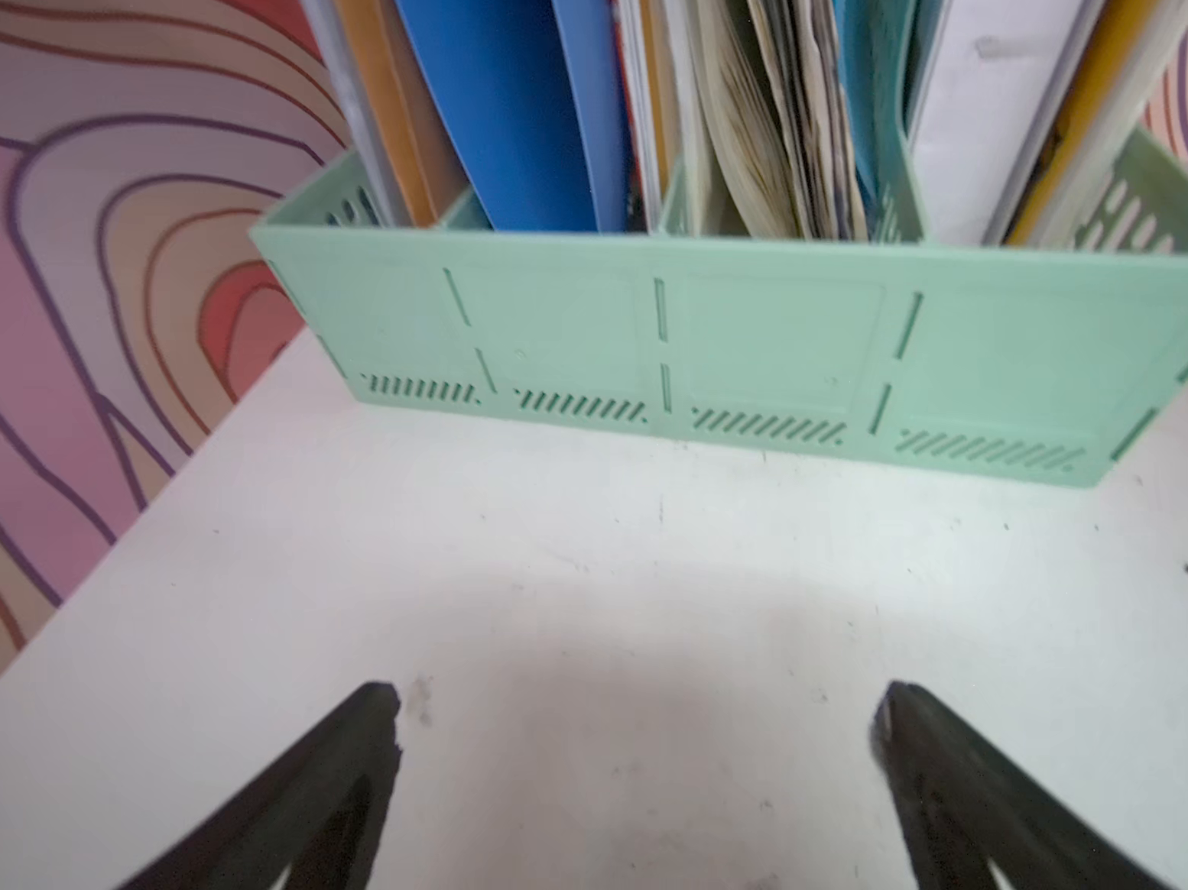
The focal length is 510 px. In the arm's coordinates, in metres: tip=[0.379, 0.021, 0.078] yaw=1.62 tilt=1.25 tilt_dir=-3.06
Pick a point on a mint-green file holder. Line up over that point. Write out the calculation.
Mint-green file holder: pixel (694, 347)
Where the gripper would land: (659, 800)
Offset right in the picture ≈ 0.019 m
Offset up in the picture ≈ 0.116 m
Picture right, in the arm's axes = (cos(yaw), sin(yaw)) = (cos(1.62), sin(1.62)) = (-0.049, 0.999)
Picture up, in the arm's axes = (-sin(yaw), cos(yaw)) = (-0.999, -0.049)
Move = offset right · picture right + offset up · picture up = 0.019 · (-0.049, 0.999) + 0.116 · (-0.999, -0.049) = (-0.117, 0.013) m
Target = tip + move = (0.379, 0.021) + (-0.117, 0.013) = (0.262, 0.034) m
Distance to move = √((-0.117)² + 0.013²) = 0.118 m
Lined up to begin with (within 0.02 m)? 0.118 ≥ 0.02, so no
